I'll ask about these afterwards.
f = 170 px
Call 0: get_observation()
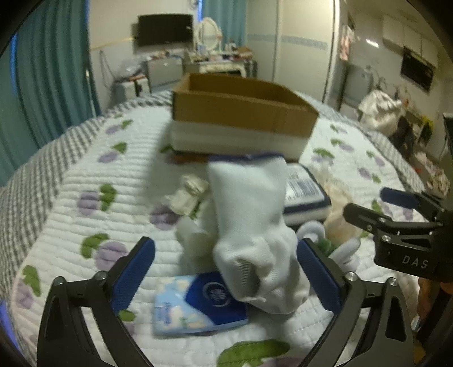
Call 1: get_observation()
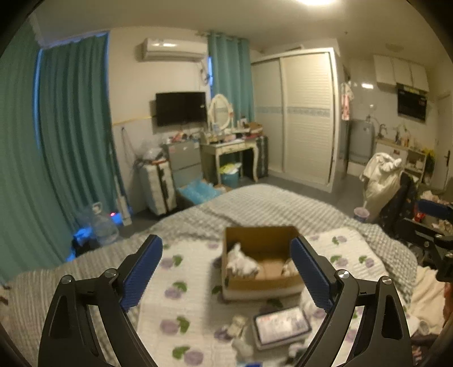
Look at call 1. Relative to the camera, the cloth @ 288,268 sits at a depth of 42.6 centimetres.
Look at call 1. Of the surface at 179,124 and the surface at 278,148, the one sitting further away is the surface at 278,148.
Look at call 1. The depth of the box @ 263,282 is 32.1 centimetres.
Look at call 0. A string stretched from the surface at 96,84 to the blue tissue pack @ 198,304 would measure 214.8 centimetres.
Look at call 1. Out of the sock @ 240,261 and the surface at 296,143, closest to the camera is the sock @ 240,261.
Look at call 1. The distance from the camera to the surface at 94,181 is 160.3 centimetres.
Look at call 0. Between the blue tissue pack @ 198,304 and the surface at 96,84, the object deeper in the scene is the surface at 96,84.
